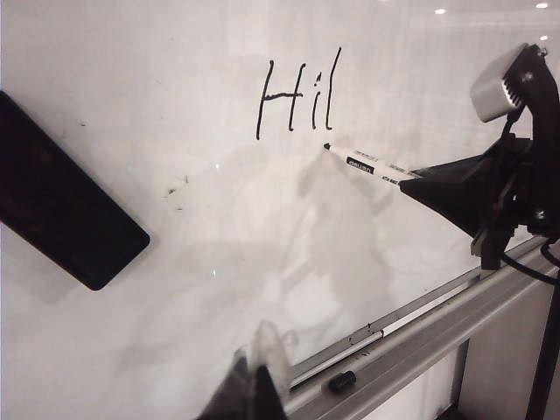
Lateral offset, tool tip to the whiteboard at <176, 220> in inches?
left: 3 in

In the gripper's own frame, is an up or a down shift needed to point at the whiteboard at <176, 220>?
down

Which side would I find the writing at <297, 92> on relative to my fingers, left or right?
right

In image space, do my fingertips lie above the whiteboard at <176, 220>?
nope

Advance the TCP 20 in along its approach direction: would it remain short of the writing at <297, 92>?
nope

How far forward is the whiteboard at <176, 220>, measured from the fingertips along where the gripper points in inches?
8 in

